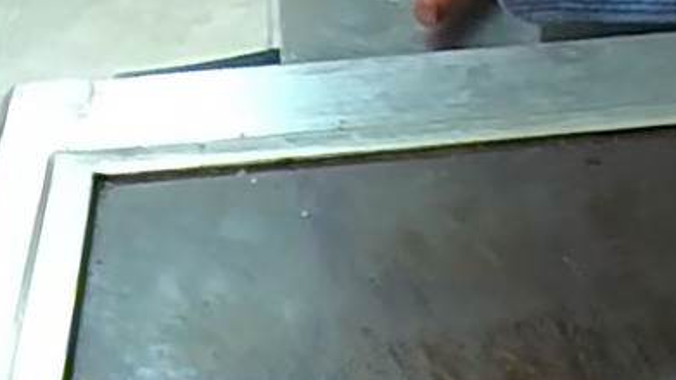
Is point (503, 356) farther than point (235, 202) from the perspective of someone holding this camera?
No

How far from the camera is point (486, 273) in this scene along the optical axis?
0.547 metres

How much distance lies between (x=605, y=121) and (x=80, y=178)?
0.320 metres

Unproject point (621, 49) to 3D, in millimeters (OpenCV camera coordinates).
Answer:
(191, -96, 672)

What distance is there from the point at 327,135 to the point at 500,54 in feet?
0.452

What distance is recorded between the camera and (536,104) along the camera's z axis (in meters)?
0.648

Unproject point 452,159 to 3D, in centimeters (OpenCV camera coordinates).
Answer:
(6.9, -1.8, 61.1)

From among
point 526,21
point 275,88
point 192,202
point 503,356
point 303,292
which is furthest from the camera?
point 526,21

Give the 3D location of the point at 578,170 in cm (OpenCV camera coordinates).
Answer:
(14.5, -1.2, 60.1)

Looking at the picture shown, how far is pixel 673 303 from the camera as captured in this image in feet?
1.682

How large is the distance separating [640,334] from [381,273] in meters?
0.144

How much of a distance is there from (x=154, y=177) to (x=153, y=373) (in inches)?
5.82

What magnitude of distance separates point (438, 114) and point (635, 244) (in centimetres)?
16.3

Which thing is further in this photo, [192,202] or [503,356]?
[192,202]

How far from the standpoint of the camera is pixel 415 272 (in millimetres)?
556

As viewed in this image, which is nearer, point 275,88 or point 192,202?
point 192,202

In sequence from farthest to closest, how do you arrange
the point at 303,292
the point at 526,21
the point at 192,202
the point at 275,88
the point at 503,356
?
the point at 526,21, the point at 275,88, the point at 192,202, the point at 303,292, the point at 503,356

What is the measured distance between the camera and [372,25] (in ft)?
2.812

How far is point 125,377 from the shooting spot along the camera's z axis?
1.709 feet

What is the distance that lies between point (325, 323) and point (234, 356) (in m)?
0.049

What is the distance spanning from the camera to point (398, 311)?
535 millimetres

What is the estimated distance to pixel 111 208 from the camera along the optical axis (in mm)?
609

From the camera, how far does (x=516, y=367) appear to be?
0.499 meters
